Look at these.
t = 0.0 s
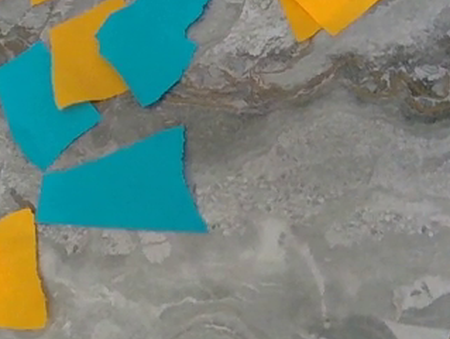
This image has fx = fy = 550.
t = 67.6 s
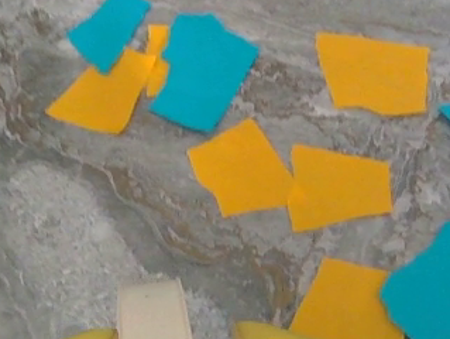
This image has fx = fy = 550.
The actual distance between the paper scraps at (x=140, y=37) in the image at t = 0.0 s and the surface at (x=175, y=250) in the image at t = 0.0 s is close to four inches.
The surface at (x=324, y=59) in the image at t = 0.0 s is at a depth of nine inches.
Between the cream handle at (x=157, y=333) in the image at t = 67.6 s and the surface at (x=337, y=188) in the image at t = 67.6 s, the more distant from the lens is the surface at (x=337, y=188) in the image at t = 67.6 s.
